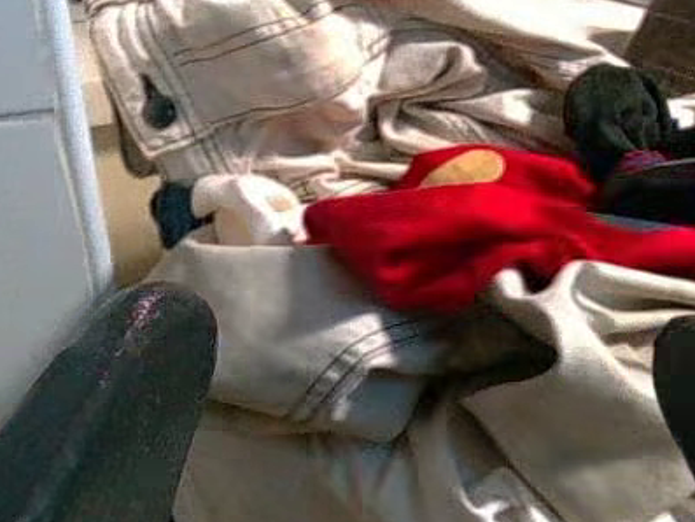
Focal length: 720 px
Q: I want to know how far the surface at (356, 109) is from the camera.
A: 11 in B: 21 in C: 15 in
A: C
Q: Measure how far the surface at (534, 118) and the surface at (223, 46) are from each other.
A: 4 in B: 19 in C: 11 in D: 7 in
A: D
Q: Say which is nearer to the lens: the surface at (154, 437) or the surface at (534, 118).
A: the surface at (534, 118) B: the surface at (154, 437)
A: B
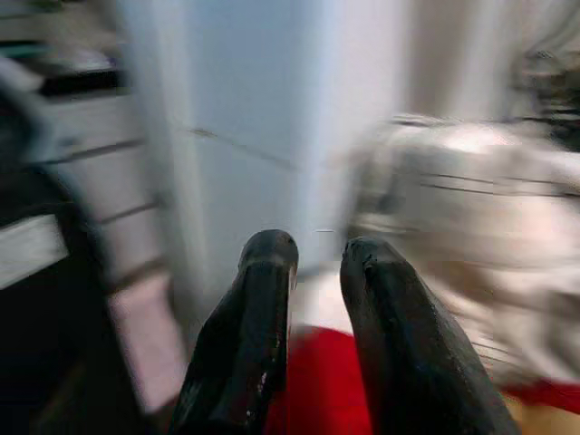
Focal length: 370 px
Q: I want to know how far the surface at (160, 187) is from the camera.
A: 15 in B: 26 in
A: A
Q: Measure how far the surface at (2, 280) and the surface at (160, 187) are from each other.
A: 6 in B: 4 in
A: A
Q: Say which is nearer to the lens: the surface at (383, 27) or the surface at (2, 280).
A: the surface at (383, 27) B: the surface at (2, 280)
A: A
